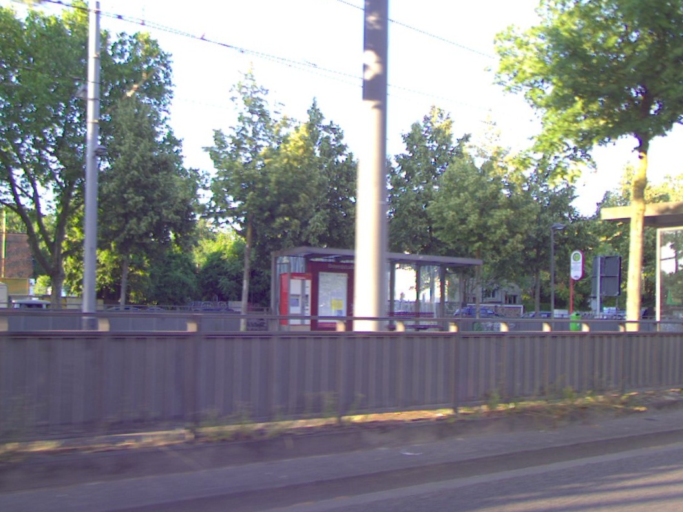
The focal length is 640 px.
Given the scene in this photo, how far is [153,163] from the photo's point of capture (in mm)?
29090

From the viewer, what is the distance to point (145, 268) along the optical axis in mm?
46891

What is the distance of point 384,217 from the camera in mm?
6935

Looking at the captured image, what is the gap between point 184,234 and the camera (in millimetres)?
29162

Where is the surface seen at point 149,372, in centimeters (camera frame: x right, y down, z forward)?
(-146, 85, 466)

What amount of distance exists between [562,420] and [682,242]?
56.6 m

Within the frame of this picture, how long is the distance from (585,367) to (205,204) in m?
13.7

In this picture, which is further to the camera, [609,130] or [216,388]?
[609,130]

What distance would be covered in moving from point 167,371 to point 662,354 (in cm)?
692

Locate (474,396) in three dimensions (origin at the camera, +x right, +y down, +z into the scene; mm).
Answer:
(1350, 1401, 6740)

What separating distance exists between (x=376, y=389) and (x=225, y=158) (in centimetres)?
1283

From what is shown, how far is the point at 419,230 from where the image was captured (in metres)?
38.4

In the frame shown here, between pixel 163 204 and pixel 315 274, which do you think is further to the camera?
pixel 163 204

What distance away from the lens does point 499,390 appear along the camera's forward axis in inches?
271

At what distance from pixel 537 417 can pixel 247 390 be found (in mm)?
3468

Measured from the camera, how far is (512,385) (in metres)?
7.12

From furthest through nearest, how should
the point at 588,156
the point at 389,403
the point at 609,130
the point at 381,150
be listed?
the point at 588,156 → the point at 609,130 → the point at 381,150 → the point at 389,403

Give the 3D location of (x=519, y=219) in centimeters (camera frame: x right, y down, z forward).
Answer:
(616, -119, 2355)

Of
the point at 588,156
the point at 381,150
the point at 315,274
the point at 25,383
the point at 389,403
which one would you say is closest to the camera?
the point at 25,383

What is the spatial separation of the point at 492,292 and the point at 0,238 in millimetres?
55231

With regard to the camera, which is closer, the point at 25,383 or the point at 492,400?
the point at 25,383

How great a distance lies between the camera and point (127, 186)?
2690 centimetres

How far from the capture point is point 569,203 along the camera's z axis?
44.7 meters
